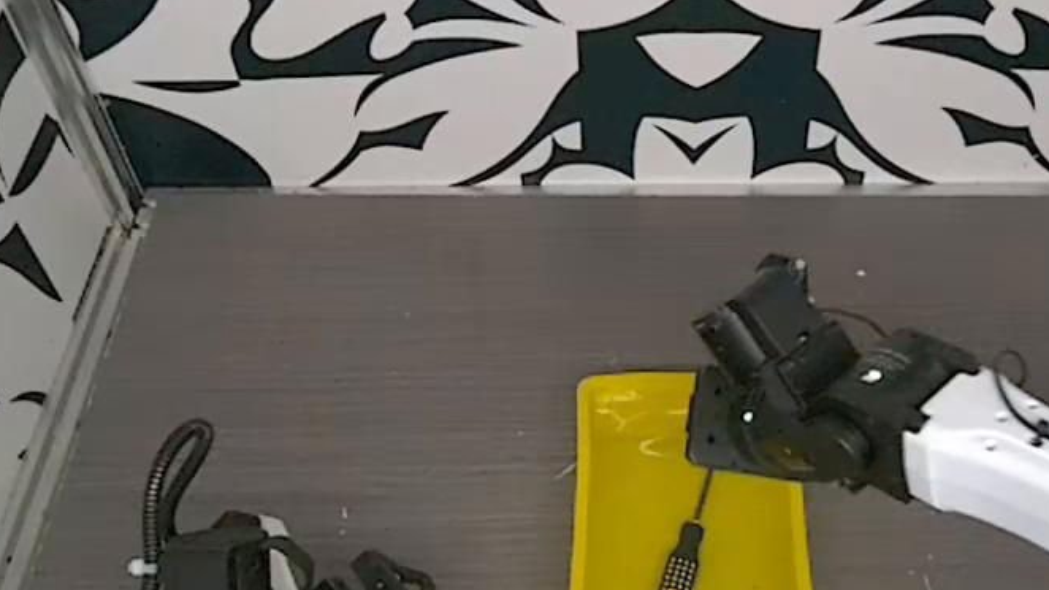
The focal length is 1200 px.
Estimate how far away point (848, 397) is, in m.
0.620
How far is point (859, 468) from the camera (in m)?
0.621
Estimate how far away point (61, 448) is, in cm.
108.7
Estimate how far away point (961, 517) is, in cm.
60.2
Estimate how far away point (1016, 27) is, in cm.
113.7
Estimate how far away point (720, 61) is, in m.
1.170
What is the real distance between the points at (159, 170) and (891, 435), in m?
0.958
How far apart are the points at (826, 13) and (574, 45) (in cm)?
24.0
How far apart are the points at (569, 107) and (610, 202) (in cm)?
11.9
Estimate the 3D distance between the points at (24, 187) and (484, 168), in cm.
43.5
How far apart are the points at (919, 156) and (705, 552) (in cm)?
51.9
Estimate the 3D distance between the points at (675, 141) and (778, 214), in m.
0.135
